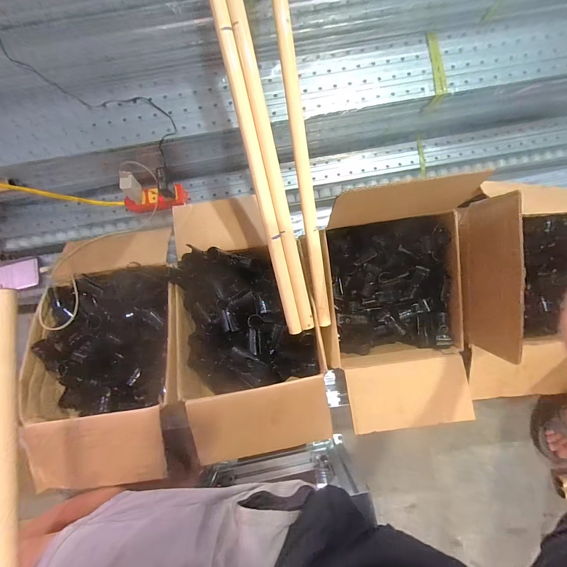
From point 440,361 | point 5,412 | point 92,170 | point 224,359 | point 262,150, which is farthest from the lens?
point 92,170

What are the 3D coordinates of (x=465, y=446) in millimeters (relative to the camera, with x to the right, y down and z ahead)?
(483, 433, 794)

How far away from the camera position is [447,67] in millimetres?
706

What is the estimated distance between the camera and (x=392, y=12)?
2.147ft

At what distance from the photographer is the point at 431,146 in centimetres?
84.8

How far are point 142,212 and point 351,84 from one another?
2.032ft

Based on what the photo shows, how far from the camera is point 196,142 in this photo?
73.7 cm

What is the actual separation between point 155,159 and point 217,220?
28.1 centimetres

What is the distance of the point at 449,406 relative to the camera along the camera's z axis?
25.17 inches

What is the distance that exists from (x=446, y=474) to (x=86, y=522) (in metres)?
0.823

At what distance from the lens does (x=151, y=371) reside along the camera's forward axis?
2.149 feet

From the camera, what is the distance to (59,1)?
57.3cm

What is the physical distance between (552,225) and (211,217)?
2.470 ft

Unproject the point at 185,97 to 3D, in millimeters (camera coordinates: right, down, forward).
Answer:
(-230, -435, 700)

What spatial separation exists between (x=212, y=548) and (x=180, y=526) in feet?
0.154

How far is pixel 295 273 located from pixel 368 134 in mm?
491

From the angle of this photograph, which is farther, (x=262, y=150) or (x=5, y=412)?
(x=262, y=150)

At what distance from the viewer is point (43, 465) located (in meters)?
0.552

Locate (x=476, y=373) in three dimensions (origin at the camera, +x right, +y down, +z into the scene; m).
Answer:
(0.458, 0.213, 0.712)

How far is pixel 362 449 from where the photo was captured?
2.700ft

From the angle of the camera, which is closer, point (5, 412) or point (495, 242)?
point (5, 412)

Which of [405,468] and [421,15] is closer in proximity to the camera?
[421,15]

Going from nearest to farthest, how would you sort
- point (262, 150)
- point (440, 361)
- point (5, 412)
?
point (5, 412), point (262, 150), point (440, 361)
